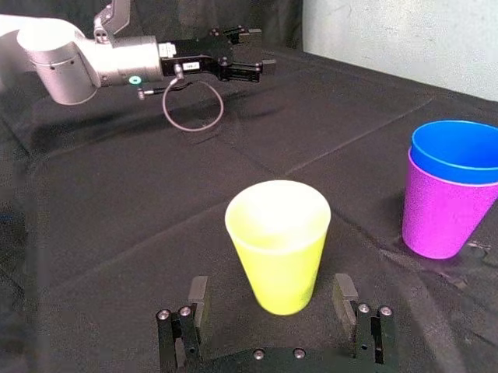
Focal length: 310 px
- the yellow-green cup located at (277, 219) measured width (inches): 2
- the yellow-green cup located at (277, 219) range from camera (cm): 22
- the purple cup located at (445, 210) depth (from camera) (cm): 20
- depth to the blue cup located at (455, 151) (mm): 236
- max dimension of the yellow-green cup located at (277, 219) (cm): 9
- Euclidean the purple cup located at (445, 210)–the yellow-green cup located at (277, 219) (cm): 11
